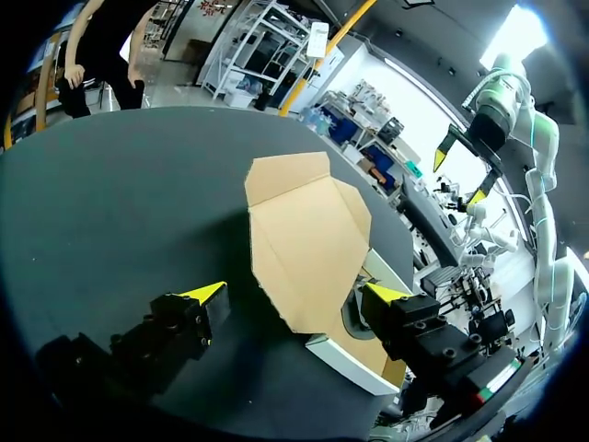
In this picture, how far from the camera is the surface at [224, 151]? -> 32.7 centimetres.
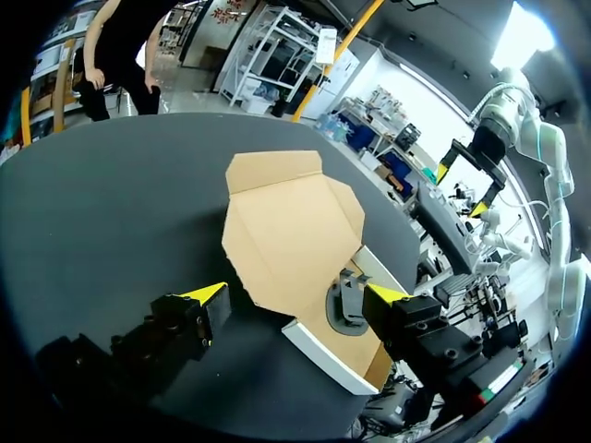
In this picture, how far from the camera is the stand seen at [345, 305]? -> 23.6 centimetres.
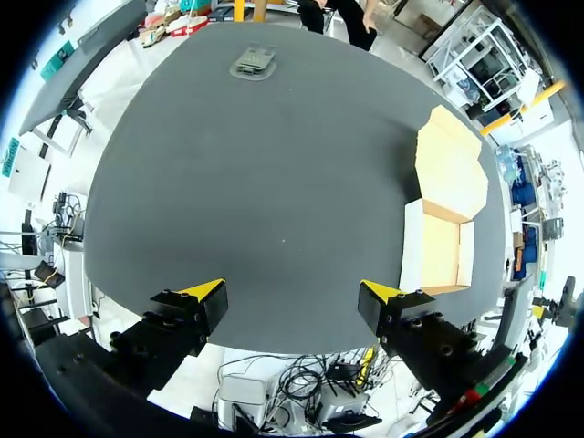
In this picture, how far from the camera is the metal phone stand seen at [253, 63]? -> 26.4 centimetres.
